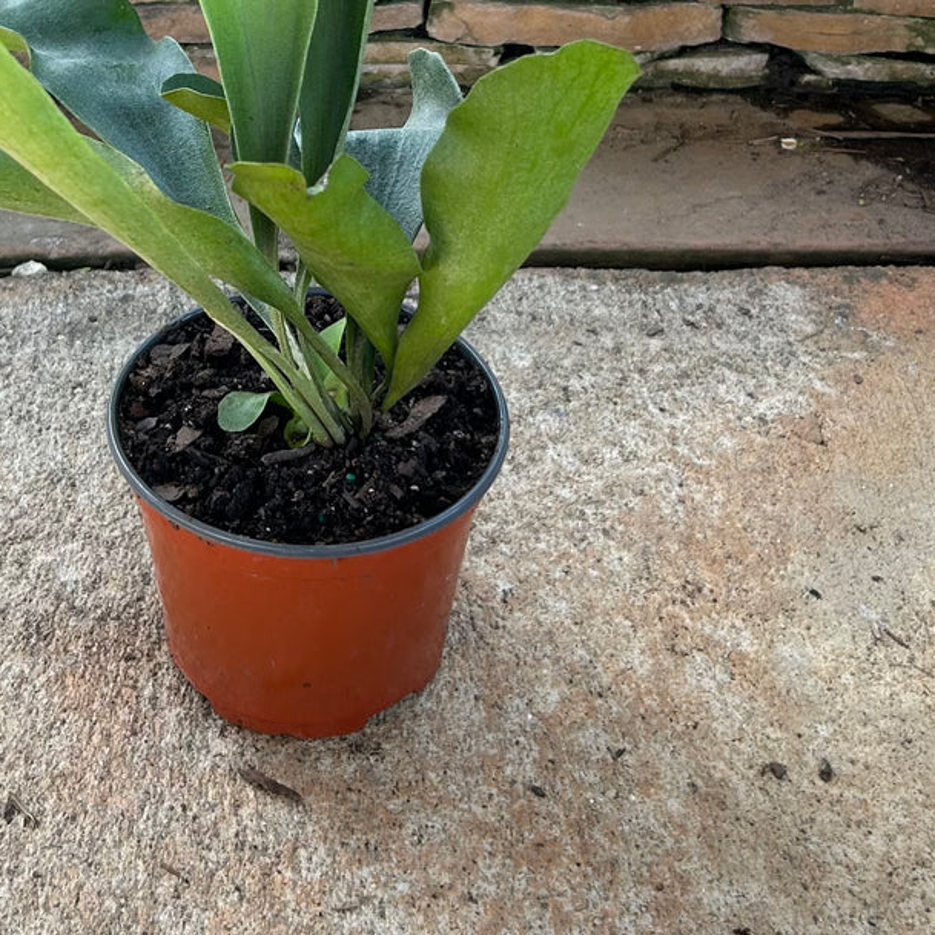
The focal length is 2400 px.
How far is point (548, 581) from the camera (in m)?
1.122
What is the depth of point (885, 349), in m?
1.253
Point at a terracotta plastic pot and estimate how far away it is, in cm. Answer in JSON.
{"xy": [303, 605], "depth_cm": 99.5}
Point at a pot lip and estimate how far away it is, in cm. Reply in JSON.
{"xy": [301, 547], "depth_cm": 96.3}
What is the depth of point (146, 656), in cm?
108.6
